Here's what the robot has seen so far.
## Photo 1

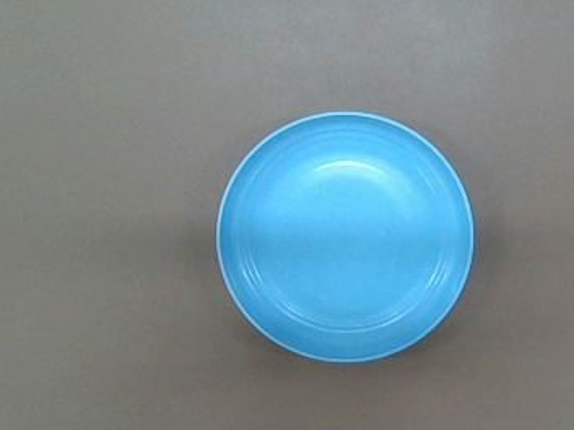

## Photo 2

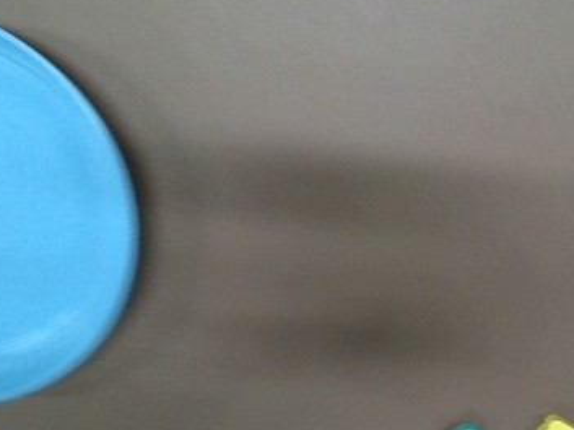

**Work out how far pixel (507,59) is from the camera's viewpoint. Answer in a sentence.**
That's 30.2 centimetres.

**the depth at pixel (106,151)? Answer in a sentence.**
It's 31.2 centimetres away.

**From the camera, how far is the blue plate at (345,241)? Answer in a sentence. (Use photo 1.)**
That's 50.3 centimetres.

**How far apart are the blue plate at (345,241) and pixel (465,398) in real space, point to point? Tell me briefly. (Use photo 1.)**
Straight line: 17.2 centimetres.

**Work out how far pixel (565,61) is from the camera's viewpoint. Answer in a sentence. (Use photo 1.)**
Its depth is about 46.6 centimetres.

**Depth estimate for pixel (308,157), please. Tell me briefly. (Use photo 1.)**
49.6 centimetres or so.

